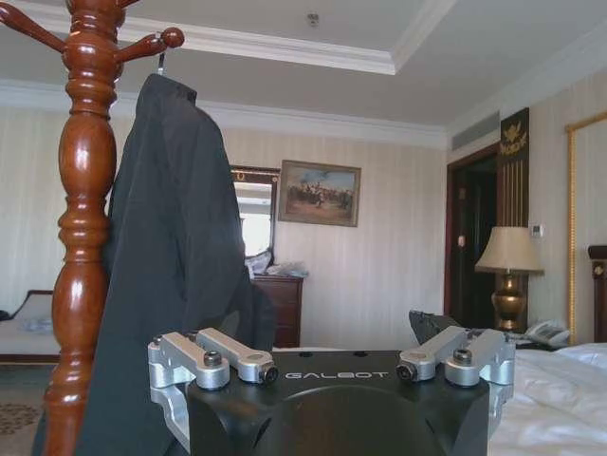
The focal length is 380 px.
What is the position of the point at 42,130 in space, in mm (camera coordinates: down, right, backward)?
(-952, -2452, -3442)

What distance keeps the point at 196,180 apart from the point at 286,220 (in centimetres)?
337.0

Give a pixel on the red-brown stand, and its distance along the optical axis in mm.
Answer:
(85,218), 571 mm

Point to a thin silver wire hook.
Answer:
(161,64)

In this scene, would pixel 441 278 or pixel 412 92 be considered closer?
pixel 412 92

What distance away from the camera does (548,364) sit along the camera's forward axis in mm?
1506

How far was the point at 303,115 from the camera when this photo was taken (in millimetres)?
3814

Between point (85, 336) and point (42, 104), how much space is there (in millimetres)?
3835

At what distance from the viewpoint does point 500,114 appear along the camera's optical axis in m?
3.197

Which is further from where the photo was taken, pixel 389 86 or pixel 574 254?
pixel 389 86

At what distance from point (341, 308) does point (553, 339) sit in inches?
76.08

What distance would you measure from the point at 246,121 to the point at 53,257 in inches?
86.86

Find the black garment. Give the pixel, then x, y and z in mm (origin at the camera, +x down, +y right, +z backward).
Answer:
(175, 275), at (52, -158, -454)

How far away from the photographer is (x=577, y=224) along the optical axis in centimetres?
238.1

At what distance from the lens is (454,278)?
387.0 cm

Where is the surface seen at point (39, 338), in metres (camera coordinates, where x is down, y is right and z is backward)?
(0.760, -1.915, -2.659)

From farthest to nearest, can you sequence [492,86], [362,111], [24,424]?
1. [362,111]
2. [492,86]
3. [24,424]

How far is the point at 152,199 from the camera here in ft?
1.559

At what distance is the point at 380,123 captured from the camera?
395.7cm

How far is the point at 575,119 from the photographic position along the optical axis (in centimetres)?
243.8
